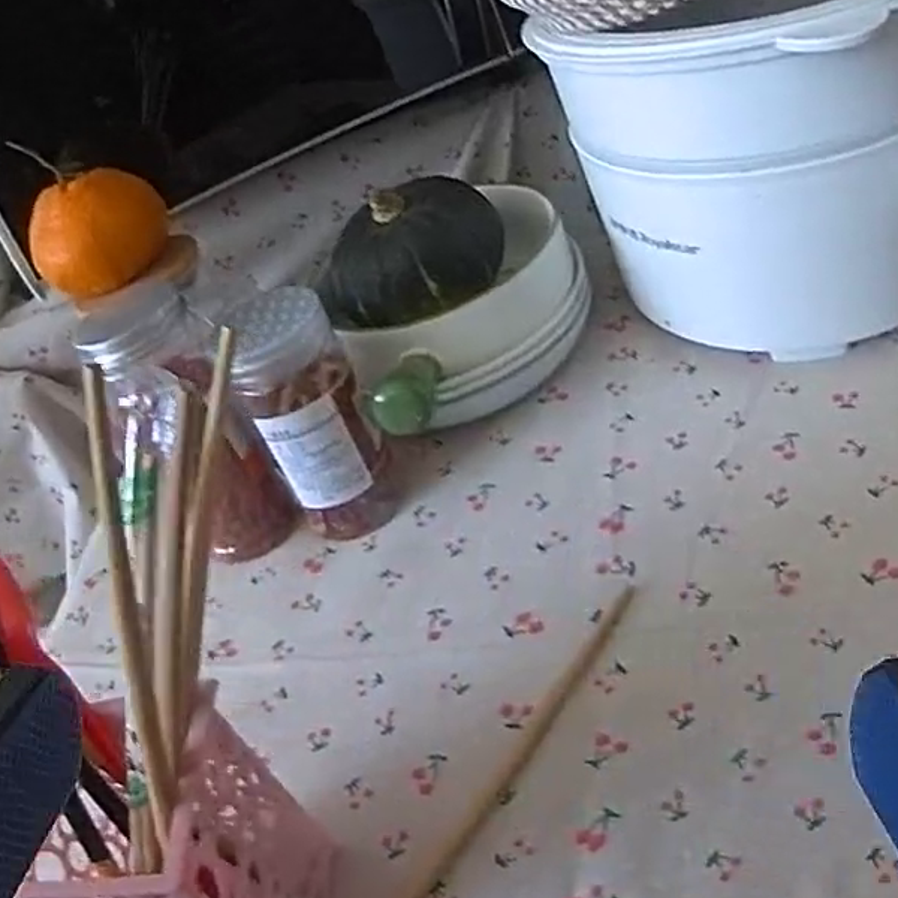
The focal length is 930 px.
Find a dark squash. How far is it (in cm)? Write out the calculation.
Location: (428, 247)
Endpoints: (322, 277), (502, 227)
Apparent size = √((502 - 322)² + (277 - 227)²) = 187 px
Real size ≈ 10.2 cm
Depth = focal length · real size / apparent size = 930 · 10.2 / 187 = 50.7 cm
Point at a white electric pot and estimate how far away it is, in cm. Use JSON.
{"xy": [793, 165], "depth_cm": 37.4}
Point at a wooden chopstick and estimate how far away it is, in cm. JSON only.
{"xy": [436, 868], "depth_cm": 29.9}
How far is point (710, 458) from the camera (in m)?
0.424
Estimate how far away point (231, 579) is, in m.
0.467
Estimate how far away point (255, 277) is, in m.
0.665
